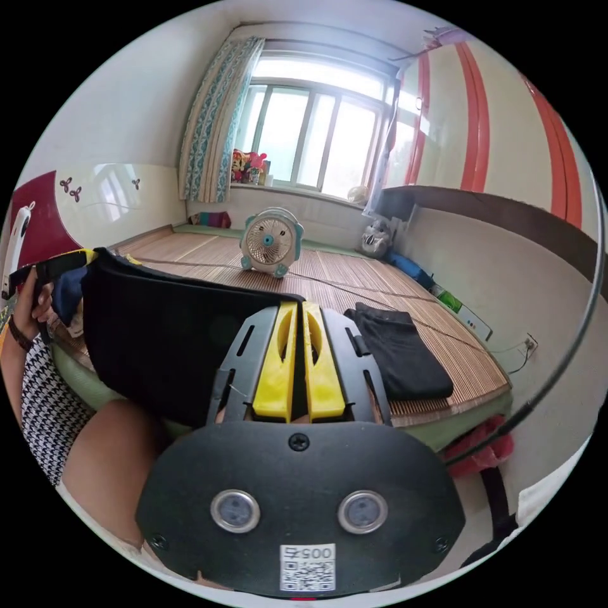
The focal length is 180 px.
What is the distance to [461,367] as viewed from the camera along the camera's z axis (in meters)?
0.527

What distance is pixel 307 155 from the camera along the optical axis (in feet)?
5.438

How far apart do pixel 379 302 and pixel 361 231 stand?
1.348 meters

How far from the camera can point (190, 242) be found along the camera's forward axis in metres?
1.205

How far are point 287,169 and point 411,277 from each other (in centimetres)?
180.6

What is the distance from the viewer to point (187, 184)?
1.374 metres

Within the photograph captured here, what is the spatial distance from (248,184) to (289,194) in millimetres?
455

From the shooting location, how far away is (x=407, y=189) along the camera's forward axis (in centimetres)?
100.2

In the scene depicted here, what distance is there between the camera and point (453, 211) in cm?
102.3

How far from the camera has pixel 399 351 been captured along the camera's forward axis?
513 millimetres

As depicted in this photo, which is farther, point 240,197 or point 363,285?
point 240,197

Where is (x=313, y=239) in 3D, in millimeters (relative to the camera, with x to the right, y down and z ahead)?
(86, -764, 1918)

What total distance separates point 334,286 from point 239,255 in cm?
64.1

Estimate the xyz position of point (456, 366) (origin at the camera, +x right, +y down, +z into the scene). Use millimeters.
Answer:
(599, 237, 533)

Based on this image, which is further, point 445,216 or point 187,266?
point 445,216

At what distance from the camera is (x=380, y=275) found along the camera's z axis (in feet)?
4.166

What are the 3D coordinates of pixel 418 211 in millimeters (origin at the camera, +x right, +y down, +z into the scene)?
(1206, -1027, 1523)

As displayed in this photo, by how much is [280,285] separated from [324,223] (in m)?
1.343

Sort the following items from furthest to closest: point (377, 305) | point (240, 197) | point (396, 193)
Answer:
point (240, 197), point (396, 193), point (377, 305)

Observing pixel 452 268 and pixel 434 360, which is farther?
pixel 452 268

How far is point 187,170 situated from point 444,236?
8.595ft

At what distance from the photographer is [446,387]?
15.38 inches

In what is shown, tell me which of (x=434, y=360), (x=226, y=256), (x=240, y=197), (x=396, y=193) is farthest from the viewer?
(x=240, y=197)
